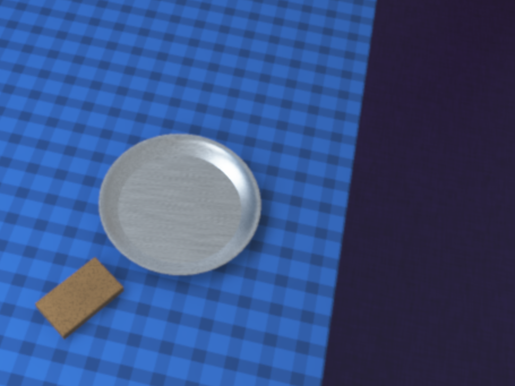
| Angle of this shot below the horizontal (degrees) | 59 |
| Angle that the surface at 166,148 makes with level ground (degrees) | 30 |
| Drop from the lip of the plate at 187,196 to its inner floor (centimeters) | 1.2 |
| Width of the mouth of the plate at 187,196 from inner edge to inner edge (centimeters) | 14.7 |
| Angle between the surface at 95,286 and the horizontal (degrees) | 0 |
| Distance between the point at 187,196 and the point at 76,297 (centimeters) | 14.3 |
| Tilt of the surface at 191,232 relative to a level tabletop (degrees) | 0 |
